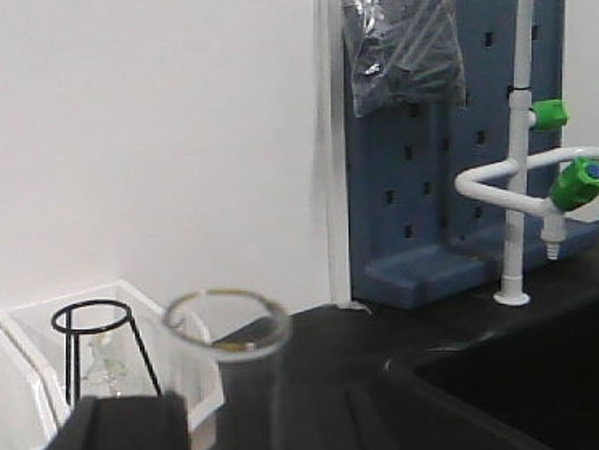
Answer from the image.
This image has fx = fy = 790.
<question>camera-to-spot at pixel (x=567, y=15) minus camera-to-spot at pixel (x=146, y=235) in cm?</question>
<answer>33.3 centimetres</answer>
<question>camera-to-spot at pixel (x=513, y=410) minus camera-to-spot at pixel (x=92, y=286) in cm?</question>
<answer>14.0 centimetres</answer>
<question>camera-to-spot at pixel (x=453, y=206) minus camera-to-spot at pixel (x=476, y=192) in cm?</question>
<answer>23.1 centimetres</answer>
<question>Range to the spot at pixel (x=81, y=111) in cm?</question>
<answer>84.9 centimetres</answer>
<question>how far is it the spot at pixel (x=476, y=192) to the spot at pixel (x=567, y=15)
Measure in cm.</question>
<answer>46.4 centimetres</answer>
